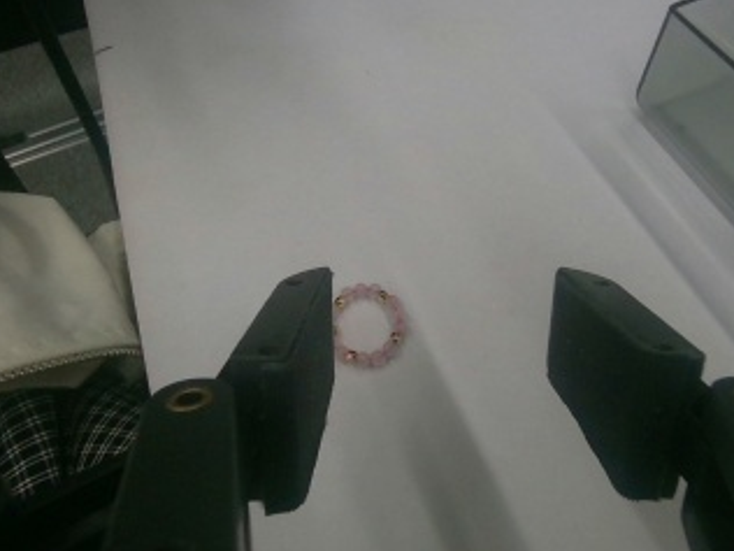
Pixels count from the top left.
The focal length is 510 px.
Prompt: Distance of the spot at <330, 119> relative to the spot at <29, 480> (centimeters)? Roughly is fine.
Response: 16 cm.

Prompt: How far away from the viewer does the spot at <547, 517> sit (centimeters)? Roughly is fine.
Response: 13 cm.

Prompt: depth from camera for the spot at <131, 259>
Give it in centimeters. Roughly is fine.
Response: 18 cm.

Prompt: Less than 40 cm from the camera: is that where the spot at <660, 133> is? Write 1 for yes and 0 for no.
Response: 1

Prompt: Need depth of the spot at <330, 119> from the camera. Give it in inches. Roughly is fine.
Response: 8 in.

